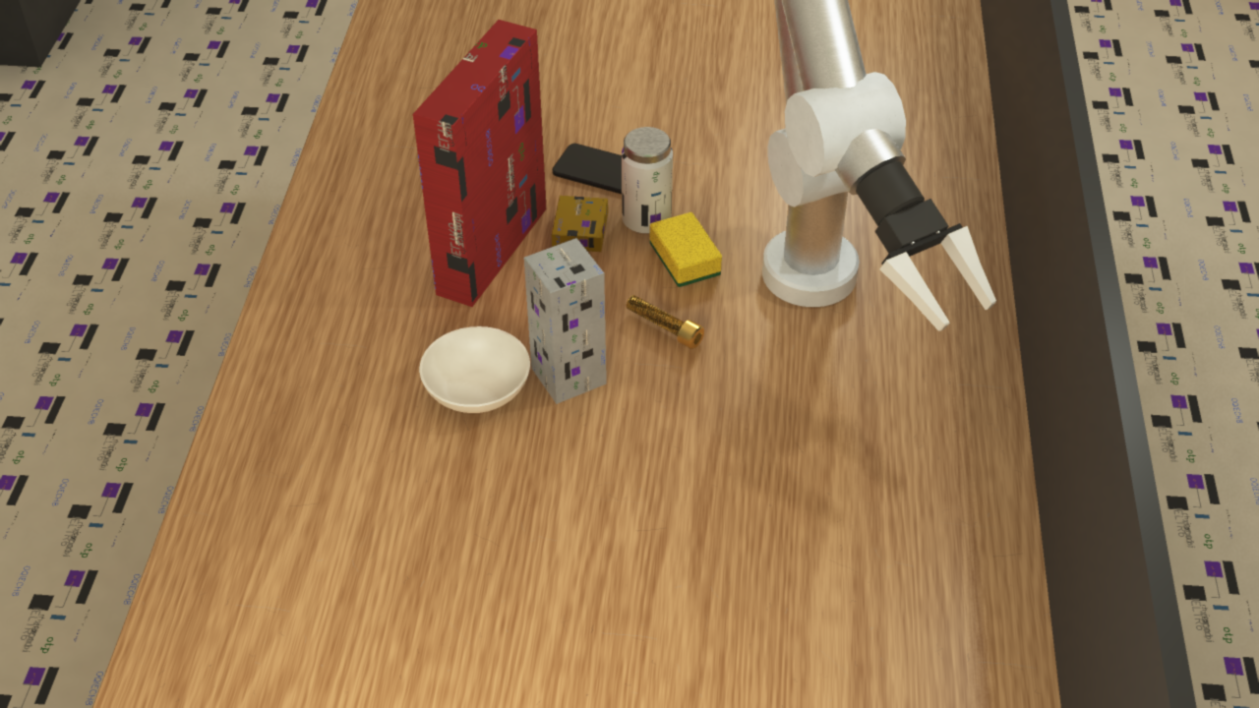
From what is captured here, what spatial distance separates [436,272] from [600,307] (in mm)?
275

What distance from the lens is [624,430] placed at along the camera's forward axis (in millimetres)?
1815

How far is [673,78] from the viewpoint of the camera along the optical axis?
2291 mm

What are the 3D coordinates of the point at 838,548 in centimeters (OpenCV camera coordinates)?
(22.8, 21.2, 169.6)

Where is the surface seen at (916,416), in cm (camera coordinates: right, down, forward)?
(33.7, 7.3, 182.9)

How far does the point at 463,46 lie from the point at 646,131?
1.589ft

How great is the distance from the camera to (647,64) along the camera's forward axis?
2.315 meters

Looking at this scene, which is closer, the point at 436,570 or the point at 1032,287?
the point at 436,570

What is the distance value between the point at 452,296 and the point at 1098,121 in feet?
6.567

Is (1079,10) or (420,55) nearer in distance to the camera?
(420,55)

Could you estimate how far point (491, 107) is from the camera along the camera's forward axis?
71.98 inches

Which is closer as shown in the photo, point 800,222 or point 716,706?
point 716,706

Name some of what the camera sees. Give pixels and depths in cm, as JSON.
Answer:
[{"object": "jar", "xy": [646, 178], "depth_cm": 197.8}]

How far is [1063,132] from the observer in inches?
67.98

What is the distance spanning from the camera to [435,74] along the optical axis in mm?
2299

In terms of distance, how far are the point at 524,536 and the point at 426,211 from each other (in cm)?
42.5

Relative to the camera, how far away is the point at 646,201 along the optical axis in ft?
6.577

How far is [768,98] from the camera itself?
2256 millimetres
